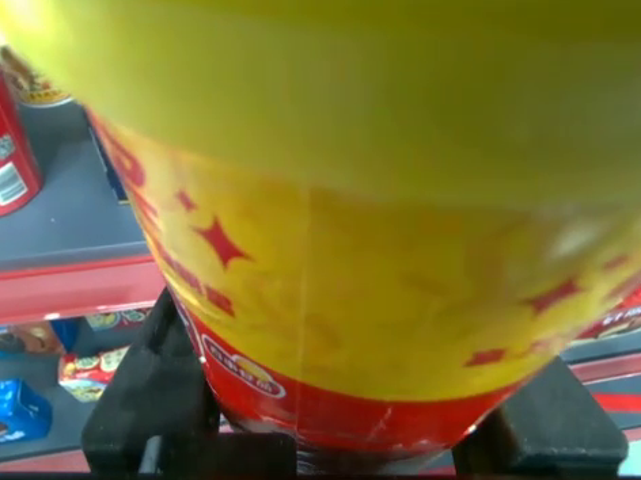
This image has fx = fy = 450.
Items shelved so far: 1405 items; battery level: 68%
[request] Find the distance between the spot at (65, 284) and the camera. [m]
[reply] 0.301 meters
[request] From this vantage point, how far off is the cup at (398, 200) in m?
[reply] 0.035 meters
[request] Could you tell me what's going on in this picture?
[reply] A yellow and red cup-shaped container is held close to the camera between two black gripper fingers, with shelves of packaged goods behind it.
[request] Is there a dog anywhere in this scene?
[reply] No, there isn't.
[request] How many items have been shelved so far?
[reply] So far, 1405 items have been shelved.
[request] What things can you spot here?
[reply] Cup-shaped container, black gripper fingers, shelves, cans, small packages
